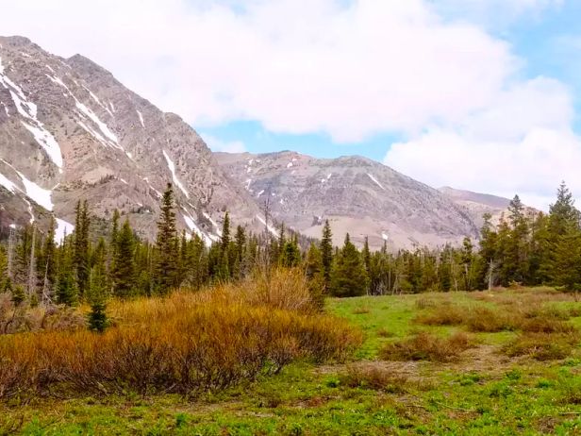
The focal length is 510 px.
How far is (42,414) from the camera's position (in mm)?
12090

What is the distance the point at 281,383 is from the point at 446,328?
1348 cm

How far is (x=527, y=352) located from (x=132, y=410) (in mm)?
13136

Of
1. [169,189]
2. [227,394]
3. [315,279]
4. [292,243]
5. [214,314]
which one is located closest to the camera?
[227,394]

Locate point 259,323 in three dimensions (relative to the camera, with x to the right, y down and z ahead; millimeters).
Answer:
(-1015, 3477, 16880)

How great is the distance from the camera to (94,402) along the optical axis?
44.3 feet

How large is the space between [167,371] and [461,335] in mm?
12319

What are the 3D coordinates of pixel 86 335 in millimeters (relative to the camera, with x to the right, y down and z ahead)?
(-6354, 3656, 15835)

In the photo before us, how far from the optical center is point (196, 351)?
569 inches

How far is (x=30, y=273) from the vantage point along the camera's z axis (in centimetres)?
6286

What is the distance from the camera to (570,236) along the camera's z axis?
50.7 meters

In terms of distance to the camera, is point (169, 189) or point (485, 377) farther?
point (169, 189)

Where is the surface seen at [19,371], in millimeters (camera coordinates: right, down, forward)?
(-7289, 4122, 13661)

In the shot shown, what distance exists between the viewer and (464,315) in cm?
2770

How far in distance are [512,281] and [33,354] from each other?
191 feet

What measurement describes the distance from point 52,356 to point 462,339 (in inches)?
580

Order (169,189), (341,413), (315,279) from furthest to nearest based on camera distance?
(169,189)
(315,279)
(341,413)

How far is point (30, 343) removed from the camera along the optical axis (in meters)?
14.6

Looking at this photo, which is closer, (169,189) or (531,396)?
(531,396)

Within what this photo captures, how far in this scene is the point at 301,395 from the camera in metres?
13.4

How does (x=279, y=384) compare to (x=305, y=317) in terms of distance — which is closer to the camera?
(x=279, y=384)

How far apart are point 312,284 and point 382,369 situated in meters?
10.2

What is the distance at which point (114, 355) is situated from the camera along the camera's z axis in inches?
567
